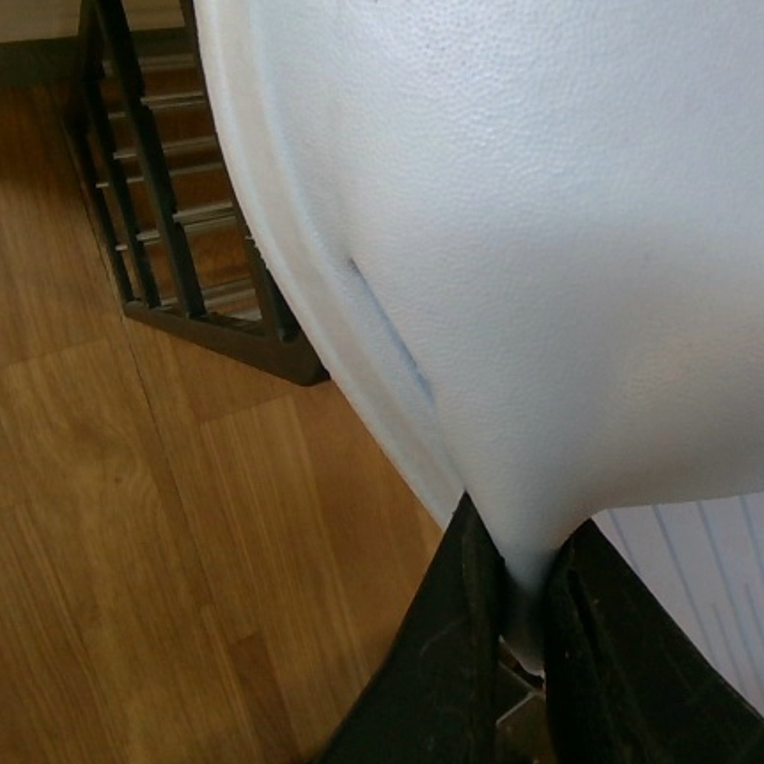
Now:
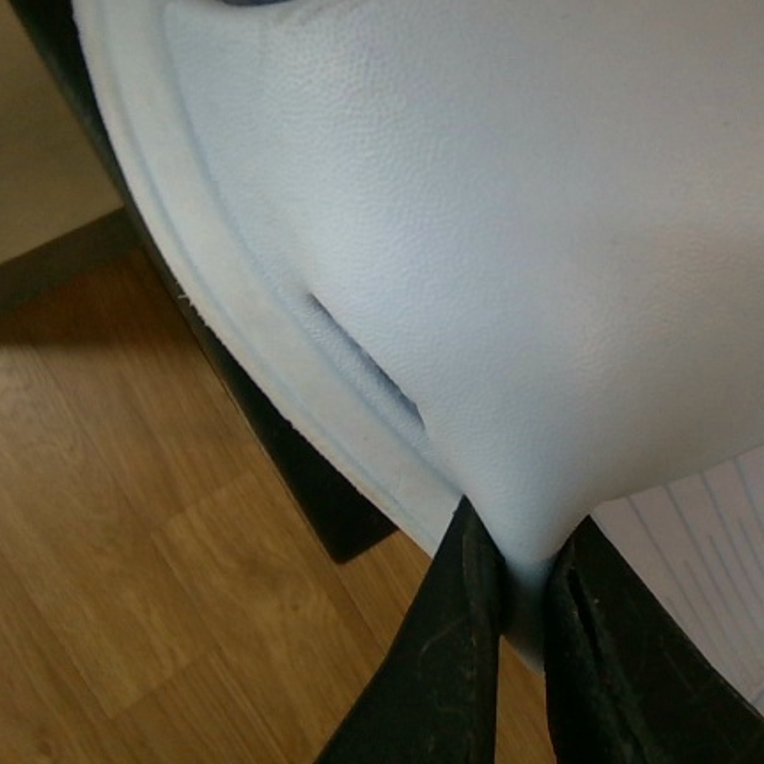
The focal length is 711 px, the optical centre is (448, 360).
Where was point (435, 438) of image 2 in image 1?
moved
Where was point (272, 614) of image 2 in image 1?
[92, 481]
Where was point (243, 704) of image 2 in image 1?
[41, 561]
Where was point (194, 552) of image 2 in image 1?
[26, 403]
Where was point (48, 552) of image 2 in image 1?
out of view
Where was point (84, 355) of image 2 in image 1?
out of view
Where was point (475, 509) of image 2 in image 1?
on the gripper
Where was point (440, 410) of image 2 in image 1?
moved
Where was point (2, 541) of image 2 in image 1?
out of view
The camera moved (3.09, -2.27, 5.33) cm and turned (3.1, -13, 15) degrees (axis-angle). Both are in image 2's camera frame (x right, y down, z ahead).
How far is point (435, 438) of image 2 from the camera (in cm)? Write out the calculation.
Same point in image 1: it moved, so can't triangulate
Estimated depth ≈ 8.9 cm
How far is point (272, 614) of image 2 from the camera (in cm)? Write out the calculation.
Same point in image 1: (92, 481)
Lens distortion: small
Corrected for the turn = (92, 481) rotated by (-3.1, 13, -15) degrees = (315, 573)
Disparity in x = 315 − 272 = 43 px
Pixels from centre = 315 − 448 = -133 px
Depth = (focal length × move right − pixels from centre × move ahead) / disparity = (711 × 3.09 − (-133) × 5.33) / 43 = (2196.99 − (-708.89)) / 43 = 2905.88 / 43 = 67.6 cm
